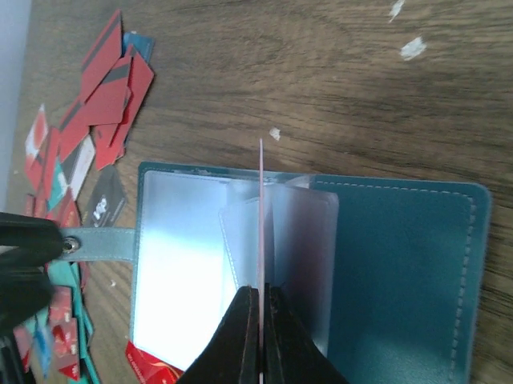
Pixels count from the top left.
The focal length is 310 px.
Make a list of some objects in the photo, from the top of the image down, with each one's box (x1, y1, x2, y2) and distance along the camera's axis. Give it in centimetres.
- red card: [79, 10, 122, 102], 28.4 cm
- red card: [96, 45, 154, 170], 23.5 cm
- red card: [83, 56, 131, 126], 27.0 cm
- red card: [59, 98, 89, 162], 32.8 cm
- red card: [42, 126, 60, 200], 37.9 cm
- red card: [25, 160, 42, 190], 43.3 cm
- teal card holder wallet: [63, 162, 491, 384], 9.8 cm
- black card: [83, 166, 126, 227], 26.3 cm
- red card: [78, 262, 91, 293], 28.8 cm
- red card: [52, 318, 80, 381], 30.0 cm
- red card: [125, 342, 183, 384], 20.7 cm

